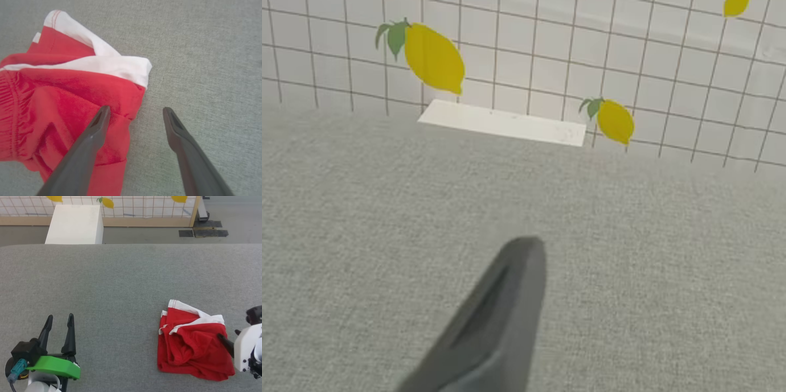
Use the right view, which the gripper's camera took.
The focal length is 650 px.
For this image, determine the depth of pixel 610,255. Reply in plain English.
Roughly 30.2 cm.

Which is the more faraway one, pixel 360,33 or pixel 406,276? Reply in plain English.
I'd go with pixel 360,33.

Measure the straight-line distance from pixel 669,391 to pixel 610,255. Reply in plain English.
8.5 cm or so.

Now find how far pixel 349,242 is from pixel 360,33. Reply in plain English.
Approximately 67.3 cm.

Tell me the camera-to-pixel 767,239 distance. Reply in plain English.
It's 32.6 cm away.

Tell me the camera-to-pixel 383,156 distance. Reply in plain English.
Looks like 37.7 cm.

